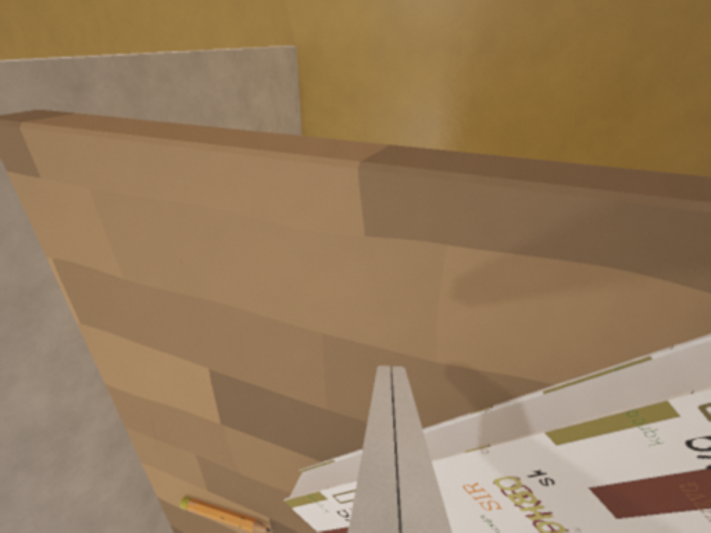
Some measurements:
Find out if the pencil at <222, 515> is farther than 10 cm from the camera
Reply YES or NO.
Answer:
YES
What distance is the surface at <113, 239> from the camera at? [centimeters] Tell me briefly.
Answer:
In camera coordinates, the surface at <113, 239> has a depth of 19.3 cm.
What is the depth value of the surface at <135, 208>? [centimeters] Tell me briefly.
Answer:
In this image, the depth of the surface at <135, 208> is roughly 17.7 cm.
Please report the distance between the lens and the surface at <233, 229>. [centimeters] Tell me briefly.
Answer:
In camera coordinates, the surface at <233, 229> has a depth of 16.2 cm.
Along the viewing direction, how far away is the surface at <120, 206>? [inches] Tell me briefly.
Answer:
The surface at <120, 206> appears at a camera distance of 7.1 in.
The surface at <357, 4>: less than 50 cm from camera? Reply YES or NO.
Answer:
NO
